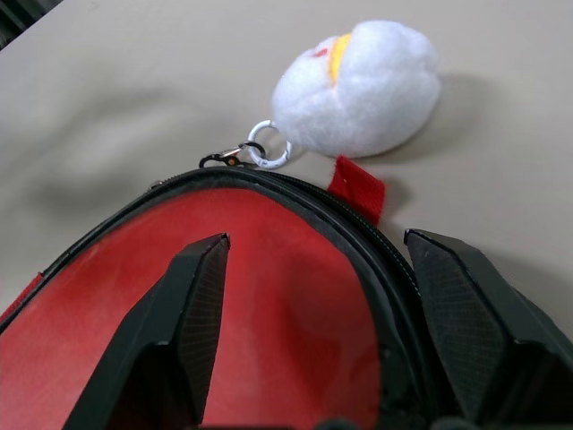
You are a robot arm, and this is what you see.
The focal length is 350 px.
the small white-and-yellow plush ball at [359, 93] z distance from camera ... 12.8 centimeters
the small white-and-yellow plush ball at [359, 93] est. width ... 6.7 centimeters
